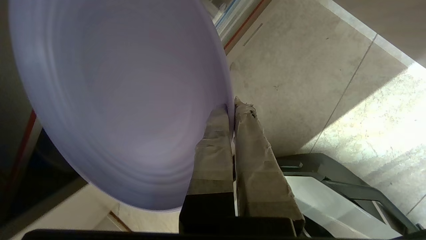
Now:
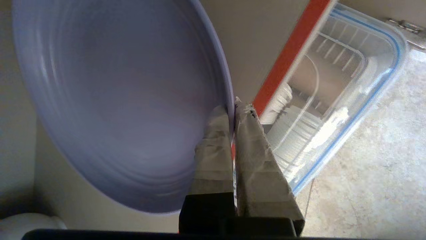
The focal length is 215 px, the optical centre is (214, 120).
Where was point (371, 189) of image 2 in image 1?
[261, 104]
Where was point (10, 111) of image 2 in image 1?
out of view
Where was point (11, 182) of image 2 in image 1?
out of view
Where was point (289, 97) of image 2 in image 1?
out of view
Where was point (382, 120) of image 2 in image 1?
[279, 46]
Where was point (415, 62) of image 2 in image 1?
out of view
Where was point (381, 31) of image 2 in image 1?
out of view
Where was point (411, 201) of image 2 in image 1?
[285, 113]
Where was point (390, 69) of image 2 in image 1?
out of view
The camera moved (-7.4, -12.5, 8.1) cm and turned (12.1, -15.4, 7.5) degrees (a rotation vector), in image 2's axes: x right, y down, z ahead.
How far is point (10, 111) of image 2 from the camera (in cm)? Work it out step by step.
Match in image 1: out of view, so can't triangulate
Depth by eye ≈ 27.3 cm
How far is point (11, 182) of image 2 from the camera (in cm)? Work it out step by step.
Match in image 1: out of view, so can't triangulate
Depth by eye ≈ 31.8 cm
